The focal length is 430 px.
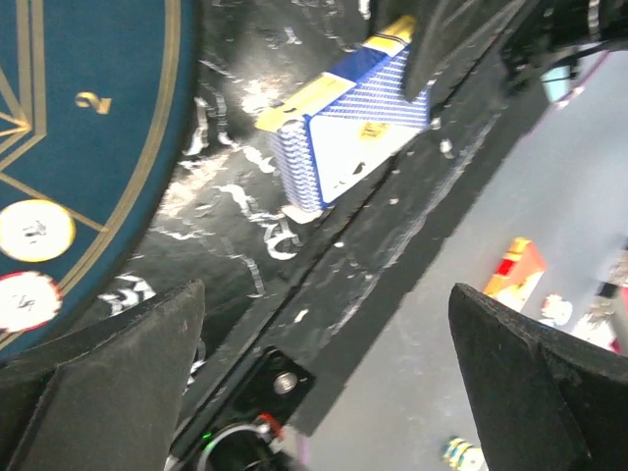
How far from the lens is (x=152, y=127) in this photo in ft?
0.994

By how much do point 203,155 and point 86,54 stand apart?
9.8 centimetres

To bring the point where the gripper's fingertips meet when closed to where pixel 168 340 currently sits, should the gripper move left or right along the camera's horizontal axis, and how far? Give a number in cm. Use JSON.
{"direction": "left", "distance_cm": 4.4}

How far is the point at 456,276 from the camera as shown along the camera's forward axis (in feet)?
1.694

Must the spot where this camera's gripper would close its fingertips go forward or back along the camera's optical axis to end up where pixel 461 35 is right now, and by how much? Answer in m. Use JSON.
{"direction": "forward", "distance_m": 0.069}

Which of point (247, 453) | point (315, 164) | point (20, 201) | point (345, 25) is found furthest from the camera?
point (345, 25)

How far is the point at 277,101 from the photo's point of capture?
35.2 centimetres

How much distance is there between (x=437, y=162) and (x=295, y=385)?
0.279 m

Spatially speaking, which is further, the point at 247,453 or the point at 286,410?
the point at 286,410

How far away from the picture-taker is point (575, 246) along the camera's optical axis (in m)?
0.656

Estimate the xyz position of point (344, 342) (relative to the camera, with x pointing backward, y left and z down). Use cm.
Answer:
(-44.2, -3.3, 11.2)

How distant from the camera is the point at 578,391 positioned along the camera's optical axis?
70 mm

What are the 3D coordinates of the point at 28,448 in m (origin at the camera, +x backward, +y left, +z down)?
(-0.066, 0.044, 0.033)

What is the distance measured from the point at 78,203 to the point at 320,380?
0.279 metres

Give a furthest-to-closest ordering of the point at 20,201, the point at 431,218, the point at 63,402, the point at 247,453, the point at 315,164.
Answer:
the point at 431,218 > the point at 247,453 > the point at 20,201 > the point at 315,164 > the point at 63,402

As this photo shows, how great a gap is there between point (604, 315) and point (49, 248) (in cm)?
87.2

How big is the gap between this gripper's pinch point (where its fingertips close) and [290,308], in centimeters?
26.2

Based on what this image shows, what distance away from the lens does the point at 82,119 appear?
0.280 meters

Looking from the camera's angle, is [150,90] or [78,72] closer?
[78,72]

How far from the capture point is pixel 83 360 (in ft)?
0.267

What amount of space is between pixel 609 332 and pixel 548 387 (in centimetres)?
91.0

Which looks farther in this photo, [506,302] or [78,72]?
[506,302]

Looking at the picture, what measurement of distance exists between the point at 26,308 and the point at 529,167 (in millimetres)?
563

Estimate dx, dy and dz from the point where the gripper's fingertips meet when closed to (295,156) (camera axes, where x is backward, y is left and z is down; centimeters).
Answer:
(-4.6, 1.2, -5.5)

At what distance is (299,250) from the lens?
0.394m

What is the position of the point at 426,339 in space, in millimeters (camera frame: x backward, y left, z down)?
(-510, -137, 126)

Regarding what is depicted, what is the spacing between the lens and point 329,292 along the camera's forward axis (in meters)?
0.422
